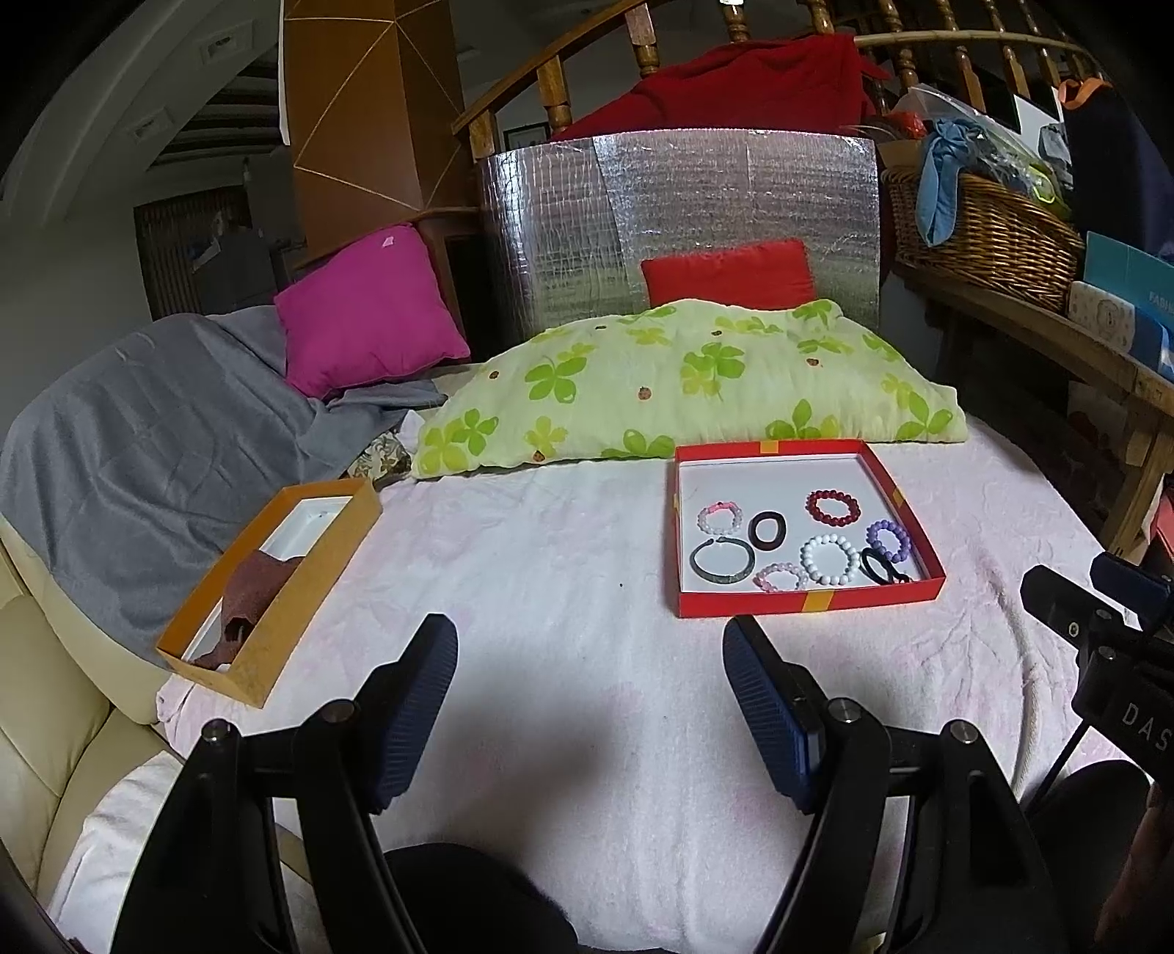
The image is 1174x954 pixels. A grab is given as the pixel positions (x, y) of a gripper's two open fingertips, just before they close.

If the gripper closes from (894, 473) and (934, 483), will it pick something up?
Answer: No

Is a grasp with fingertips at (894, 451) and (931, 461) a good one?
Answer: No

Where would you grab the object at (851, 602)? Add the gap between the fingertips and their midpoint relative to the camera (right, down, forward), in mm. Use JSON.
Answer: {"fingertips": [[892, 538], [938, 550]], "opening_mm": 59, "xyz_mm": [350, 43, 385]}

